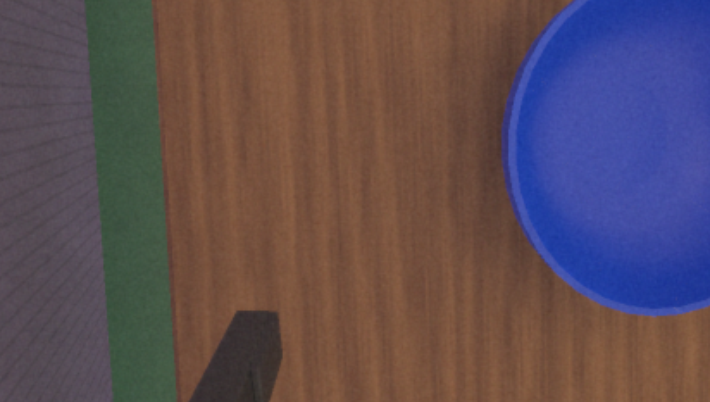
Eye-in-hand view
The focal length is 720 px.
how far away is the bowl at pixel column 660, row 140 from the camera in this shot 31.9 cm
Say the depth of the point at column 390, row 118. 30.1 cm
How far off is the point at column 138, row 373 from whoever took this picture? 91.6 cm
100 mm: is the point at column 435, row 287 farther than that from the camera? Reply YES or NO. YES
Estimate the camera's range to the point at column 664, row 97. 31.6 cm
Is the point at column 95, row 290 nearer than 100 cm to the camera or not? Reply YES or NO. YES
